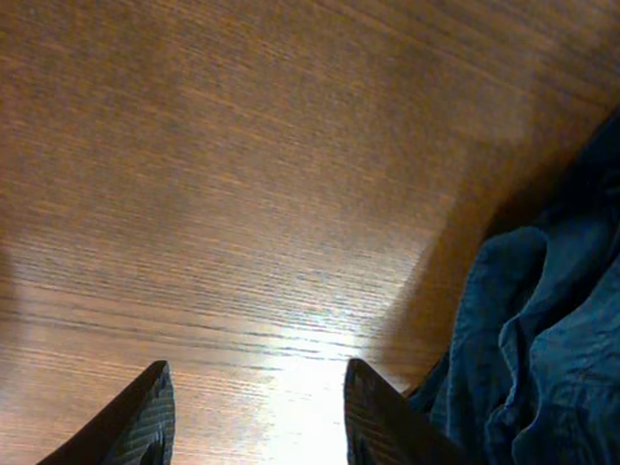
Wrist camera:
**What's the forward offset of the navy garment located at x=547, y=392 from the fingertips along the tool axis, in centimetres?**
8.2 centimetres

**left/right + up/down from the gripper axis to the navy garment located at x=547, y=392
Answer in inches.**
right 5.7 inches and down 3.6 inches

